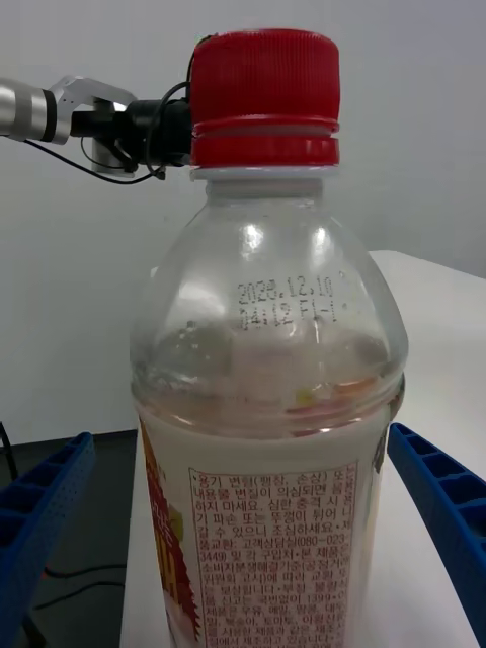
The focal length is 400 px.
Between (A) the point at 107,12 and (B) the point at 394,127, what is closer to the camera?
(A) the point at 107,12

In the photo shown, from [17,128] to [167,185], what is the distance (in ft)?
2.567

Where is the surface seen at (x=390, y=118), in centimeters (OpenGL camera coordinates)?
(53.3, 73.3, -138.5)

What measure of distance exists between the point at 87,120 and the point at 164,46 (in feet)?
2.557

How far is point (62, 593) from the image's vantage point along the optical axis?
0.988 metres

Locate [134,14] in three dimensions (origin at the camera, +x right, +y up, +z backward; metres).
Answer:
(-0.289, 0.865, -1.087)

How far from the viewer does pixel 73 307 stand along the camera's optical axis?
4.414ft

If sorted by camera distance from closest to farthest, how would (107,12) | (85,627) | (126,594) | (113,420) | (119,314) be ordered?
1. (126,594)
2. (85,627)
3. (107,12)
4. (119,314)
5. (113,420)

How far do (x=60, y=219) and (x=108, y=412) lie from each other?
2.370 feet

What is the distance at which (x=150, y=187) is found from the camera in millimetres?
1259

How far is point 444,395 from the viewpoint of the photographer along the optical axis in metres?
0.346

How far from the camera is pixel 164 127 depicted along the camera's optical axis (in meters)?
0.533

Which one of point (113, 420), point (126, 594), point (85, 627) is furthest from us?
point (113, 420)

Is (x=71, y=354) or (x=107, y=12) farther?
(x=71, y=354)

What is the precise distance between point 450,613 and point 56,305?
137.0 cm

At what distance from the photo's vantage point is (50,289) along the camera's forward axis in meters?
1.306

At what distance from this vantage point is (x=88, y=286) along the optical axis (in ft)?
4.367

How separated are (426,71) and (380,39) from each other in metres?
0.205

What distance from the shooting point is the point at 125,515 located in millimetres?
1228

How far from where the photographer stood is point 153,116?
52.8 cm

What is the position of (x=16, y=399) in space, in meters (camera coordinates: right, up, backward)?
(-0.794, -0.258, -1.411)

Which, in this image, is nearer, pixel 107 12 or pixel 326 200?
pixel 107 12

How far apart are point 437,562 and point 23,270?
135.0 cm
